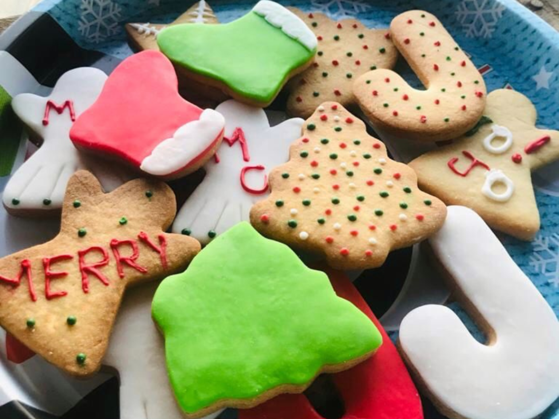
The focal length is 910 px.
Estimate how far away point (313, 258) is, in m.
0.41
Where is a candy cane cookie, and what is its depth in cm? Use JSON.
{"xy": [438, 80], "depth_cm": 45.5}
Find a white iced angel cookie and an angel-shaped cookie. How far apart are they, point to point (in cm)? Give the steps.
White iced angel cookie: pixel (56, 145), depth ≈ 43.0 cm
Angel-shaped cookie: pixel (236, 171), depth ≈ 42.6 cm
Gap across the image ≈ 8.6 cm
Depth gap = 43.0 - 42.6 = 0.4 cm
Straight-line distance = sqrt(gap across the image^2 + depth gap^2) = sqrt(8.6^2 + 0.4^2) = 8.6 cm
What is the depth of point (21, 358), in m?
0.39
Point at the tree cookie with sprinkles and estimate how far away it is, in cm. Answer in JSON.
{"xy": [344, 195], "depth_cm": 41.2}
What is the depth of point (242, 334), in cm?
37.2
